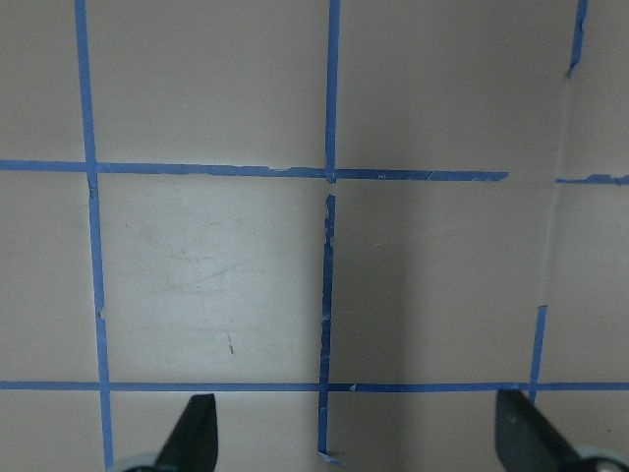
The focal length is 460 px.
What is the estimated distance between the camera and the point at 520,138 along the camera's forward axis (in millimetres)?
474

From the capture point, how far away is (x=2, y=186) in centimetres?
45.8

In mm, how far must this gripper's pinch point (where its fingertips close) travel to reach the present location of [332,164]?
337

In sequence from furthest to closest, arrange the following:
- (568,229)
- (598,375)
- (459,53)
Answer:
(598,375) > (568,229) > (459,53)

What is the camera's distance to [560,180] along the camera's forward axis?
48.5 centimetres

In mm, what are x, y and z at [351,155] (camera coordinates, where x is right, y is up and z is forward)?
(35, 84, 469)

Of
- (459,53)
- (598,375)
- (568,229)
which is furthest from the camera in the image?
(598,375)

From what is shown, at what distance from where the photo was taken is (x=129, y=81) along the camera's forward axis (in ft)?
1.459

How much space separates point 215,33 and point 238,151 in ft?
0.373

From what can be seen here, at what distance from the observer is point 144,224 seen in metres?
0.472

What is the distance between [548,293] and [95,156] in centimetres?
50.5

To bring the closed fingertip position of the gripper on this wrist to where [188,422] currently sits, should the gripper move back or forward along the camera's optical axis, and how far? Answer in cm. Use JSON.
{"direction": "back", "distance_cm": 3.4}

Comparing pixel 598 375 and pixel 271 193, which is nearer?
pixel 271 193

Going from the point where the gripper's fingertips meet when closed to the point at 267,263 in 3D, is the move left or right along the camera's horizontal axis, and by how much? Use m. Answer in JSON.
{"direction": "left", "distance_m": 0.065}

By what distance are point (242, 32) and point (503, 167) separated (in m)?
0.299

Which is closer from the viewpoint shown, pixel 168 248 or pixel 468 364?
pixel 168 248

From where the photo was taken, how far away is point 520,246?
1.630ft

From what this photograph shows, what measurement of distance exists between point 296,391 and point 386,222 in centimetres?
21.6

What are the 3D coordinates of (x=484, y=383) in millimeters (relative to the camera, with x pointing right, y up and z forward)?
(193, -169, 526)

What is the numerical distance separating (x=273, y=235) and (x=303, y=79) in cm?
16.1

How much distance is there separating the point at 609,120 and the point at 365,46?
0.268 m

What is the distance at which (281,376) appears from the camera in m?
0.512

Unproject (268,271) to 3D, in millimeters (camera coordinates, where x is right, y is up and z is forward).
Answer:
(-52, -36, 488)

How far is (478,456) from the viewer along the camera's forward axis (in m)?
0.545

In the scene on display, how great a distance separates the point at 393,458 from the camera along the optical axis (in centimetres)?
53.9

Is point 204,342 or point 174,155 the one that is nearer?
point 174,155

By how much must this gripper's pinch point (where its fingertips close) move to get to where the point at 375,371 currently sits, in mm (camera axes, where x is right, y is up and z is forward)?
(54, -94, 356)
